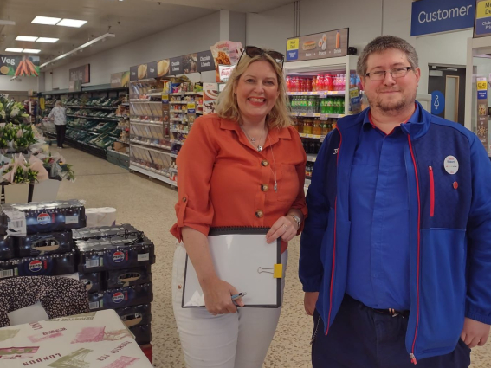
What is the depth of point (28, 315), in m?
1.898
